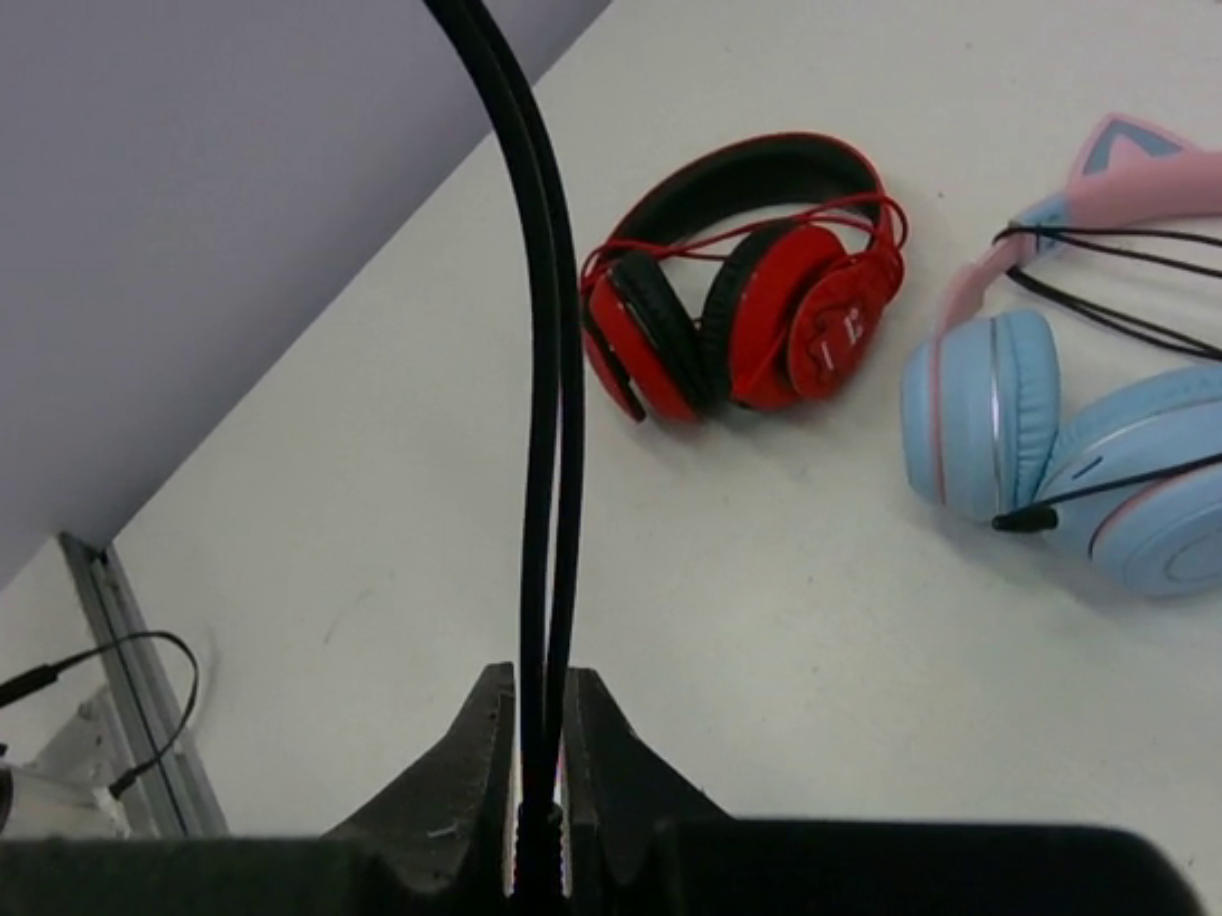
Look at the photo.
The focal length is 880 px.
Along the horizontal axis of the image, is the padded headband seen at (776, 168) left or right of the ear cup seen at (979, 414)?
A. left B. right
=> A. left
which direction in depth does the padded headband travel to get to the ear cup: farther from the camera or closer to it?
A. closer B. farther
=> A. closer
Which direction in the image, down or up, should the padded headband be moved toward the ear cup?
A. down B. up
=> A. down
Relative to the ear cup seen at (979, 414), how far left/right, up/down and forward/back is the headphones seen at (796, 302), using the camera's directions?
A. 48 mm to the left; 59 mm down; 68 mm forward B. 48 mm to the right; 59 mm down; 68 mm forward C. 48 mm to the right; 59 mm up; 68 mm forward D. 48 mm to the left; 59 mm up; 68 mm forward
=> D. 48 mm to the left; 59 mm up; 68 mm forward
